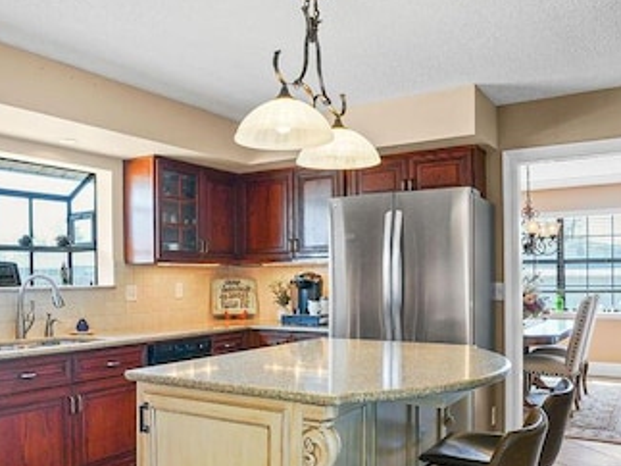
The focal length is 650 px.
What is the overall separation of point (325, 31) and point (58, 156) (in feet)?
6.42

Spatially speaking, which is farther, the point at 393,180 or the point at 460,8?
the point at 393,180

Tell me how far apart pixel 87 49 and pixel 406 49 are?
163cm

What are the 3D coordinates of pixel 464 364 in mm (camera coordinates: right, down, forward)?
(514, 458, 2324)

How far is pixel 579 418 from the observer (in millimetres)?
5918

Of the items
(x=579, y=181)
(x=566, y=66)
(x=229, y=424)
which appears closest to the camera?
(x=229, y=424)

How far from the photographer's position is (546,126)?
466 centimetres

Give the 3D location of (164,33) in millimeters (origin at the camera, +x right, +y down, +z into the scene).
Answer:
(-709, -953, 3106)

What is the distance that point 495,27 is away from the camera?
3.33 m

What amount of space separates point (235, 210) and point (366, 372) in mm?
3347

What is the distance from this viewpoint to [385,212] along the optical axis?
4383mm

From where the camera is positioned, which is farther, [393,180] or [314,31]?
[393,180]

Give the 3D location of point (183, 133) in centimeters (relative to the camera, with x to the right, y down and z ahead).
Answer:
(-86, -67, 434)

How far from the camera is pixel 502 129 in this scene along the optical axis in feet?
15.7

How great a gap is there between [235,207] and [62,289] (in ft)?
5.67

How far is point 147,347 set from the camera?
3.84 meters

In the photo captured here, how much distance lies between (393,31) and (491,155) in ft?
5.66

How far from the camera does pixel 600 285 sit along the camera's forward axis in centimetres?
845

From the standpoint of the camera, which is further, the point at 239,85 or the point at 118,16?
the point at 239,85

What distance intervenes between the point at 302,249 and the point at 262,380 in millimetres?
3141

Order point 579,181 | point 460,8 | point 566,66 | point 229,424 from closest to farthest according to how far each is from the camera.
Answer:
point 229,424 < point 460,8 < point 566,66 < point 579,181

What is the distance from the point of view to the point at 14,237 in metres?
3.89

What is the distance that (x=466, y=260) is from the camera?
4.11m
